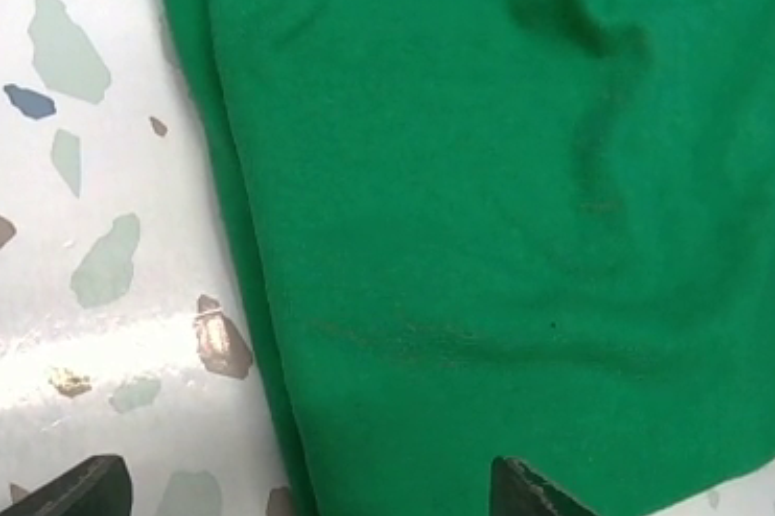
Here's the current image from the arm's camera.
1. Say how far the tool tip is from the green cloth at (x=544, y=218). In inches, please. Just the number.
4.6
